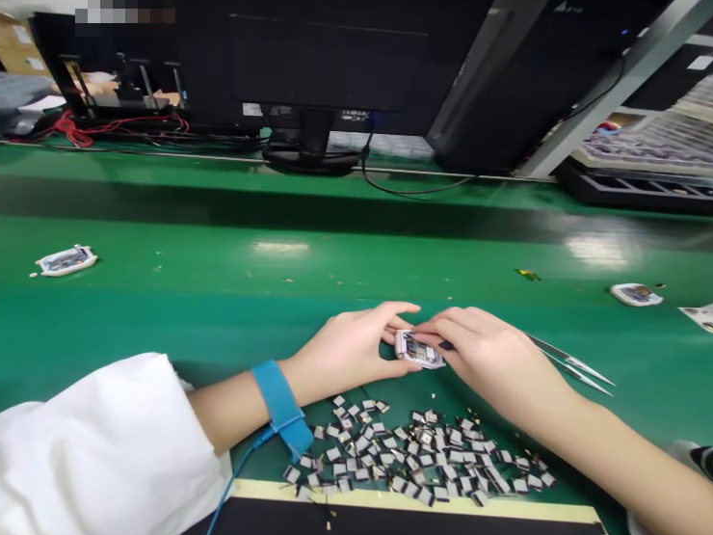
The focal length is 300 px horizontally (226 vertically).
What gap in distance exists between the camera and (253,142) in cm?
55.9

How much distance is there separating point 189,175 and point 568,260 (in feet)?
2.316

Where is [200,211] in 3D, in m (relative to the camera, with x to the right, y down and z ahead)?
(-0.367, -0.175, 0.638)

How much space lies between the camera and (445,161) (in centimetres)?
63.3

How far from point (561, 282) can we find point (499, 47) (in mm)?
491

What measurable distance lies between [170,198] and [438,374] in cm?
66.7

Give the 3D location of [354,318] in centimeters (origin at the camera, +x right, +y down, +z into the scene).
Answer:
(-0.4, 5.2, 25.0)

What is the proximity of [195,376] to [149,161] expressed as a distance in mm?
530

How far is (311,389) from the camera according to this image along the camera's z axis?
0.724 ft

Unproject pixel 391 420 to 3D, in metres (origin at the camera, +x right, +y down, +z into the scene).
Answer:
(0.023, 0.154, 0.258)

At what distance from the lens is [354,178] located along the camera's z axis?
590 millimetres

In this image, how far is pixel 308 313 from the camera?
30.0cm

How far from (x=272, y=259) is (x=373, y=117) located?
41.2cm

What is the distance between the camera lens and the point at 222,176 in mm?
561

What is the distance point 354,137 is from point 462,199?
282 mm

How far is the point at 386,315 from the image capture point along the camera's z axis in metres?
0.257

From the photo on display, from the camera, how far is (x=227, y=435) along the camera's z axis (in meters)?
0.193

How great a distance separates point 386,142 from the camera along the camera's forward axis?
2.121 feet
